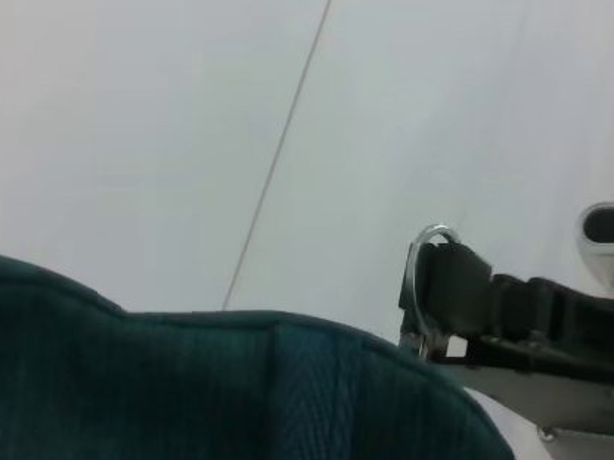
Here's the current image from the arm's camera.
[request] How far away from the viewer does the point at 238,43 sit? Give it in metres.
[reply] 0.661 metres
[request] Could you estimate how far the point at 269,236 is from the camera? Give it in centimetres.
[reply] 72.9 centimetres
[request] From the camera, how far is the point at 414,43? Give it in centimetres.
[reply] 84.6 centimetres
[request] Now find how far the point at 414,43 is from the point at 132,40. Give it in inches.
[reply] 13.5 inches
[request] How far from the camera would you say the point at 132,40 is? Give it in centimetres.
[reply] 58.3 centimetres
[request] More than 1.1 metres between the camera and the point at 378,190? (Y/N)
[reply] N
